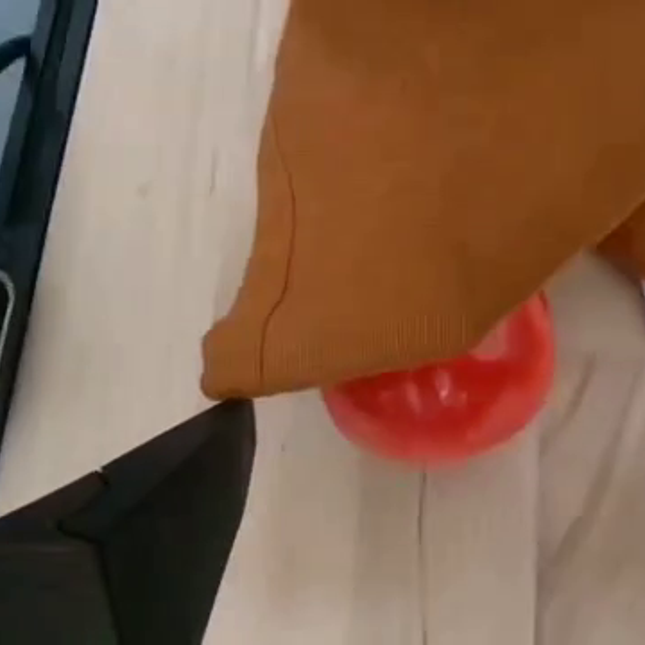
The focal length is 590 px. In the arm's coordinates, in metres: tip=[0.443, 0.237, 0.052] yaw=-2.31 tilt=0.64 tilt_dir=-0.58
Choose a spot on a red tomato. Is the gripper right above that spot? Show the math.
Red tomato: pixel (447, 395)
Spot straight below the gripper: (462, 428)
Offset right in the image: about -0.003 m
Offset up in the image: about 0.006 m
Image right, in the arm's axes = (cos(yaw), sin(yaw)) = (cos(-2.31), sin(-2.31)) = (-0.674, -0.739)
Image up, in the arm's axes = (-sin(yaw), cos(yaw)) = (0.739, -0.674)
Move = offset right * image right + offset up * image up = -0.003 * (-0.674, -0.739) + 0.006 * (0.739, -0.674) = (0.006, -0.002) m
Goal = tip + move = (0.443, 0.237) + (0.006, -0.002) = (0.449, 0.235) m
Distance to move = sqrt(0.006^2 + (-0.002)^2) = 0.006 m
Lined up (within 0.02 m)? 0.006 < 0.02, so yes
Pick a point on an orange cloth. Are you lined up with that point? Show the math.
Orange cloth: pixel (556, 146)
Spot straight below the gripper: (462, 428)
Offset right in the image: about 0.015 m
Offset up in the image: about 0.035 m
Image right, in the arm's axes = (cos(yaw), sin(yaw)) = (cos(-2.31), sin(-2.31)) = (-0.674, -0.739)
Image up, in the arm's axes = (-sin(yaw), cos(yaw)) = (0.739, -0.674)
Move = offset right * image right + offset up * image up = 0.015 * (-0.674, -0.739) + 0.035 * (0.739, -0.674) = (0.016, -0.035) m
Goal = tip + move = (0.443, 0.237) + (0.016, -0.035) = (0.459, 0.202) m
Distance to move = sqrt(0.016^2 + (-0.035)^2) = 0.038 m
Lined up (within 0.02 m)? 0.038 >= 0.02, so no
